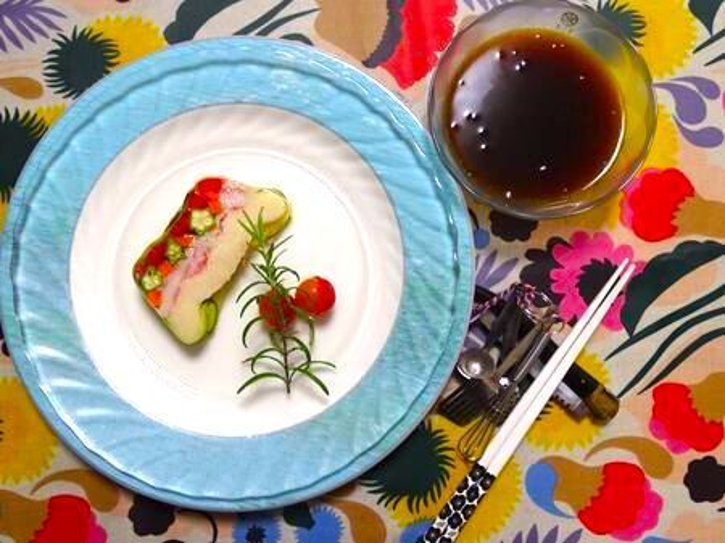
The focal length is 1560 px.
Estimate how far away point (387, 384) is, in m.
0.865
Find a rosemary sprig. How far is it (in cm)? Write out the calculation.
Position in the image: (284, 337)
Opposite edges: (260, 213), (290, 390)
Size in the image = sqrt((290 - 260)^2 + (390 - 213)^2) = 180 px
True size ≈ 10.1 cm
Distance from the camera = focal length * true size / size in the image = 1560 * 10.1 / 180 = 87.5 cm
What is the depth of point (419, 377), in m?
0.859
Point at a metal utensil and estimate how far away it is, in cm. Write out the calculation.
Position in the image: (505, 392)
Opposite edges: (466, 458), (550, 316)
Size in the image = sqrt((550 - 466)^2 + (458 - 316)^2) = 165 px
True size ≈ 9.2 cm
Distance from the camera = focal length * true size / size in the image = 1560 * 9.2 / 165 = 87.0 cm
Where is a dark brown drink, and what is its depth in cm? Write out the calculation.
Position in the image: (534, 116)
Opposite edges: (448, 94), (619, 139)
Size in the image = sqrt((619 - 448)^2 + (139 - 94)^2) = 177 px
True size ≈ 9.8 cm
Distance from the camera = focal length * true size / size in the image = 1560 * 9.8 / 177 = 86.4 cm
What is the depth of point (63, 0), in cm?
89.6
